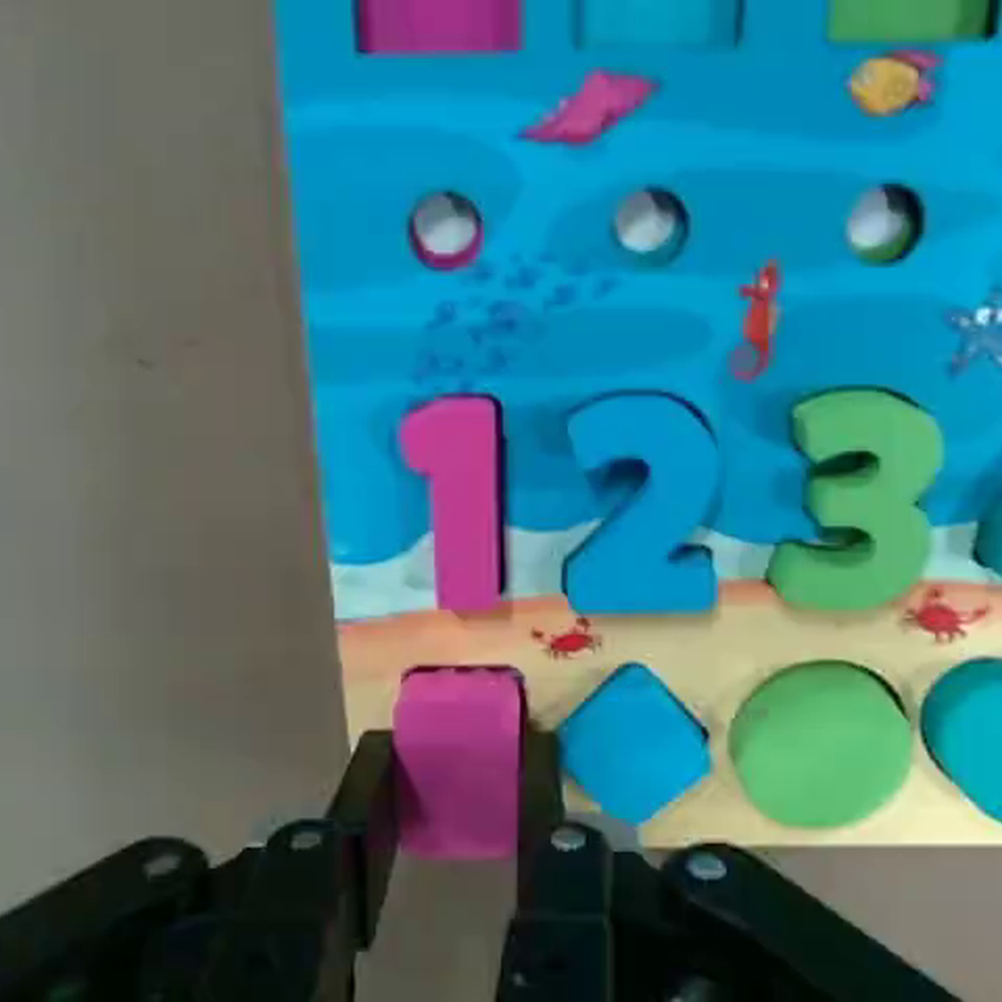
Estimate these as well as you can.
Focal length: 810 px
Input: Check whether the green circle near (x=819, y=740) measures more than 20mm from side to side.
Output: Yes
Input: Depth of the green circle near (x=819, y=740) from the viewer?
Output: 15.0cm
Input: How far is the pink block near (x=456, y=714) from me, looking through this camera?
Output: 14.2cm
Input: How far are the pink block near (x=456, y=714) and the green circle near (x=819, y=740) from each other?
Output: 6.8cm
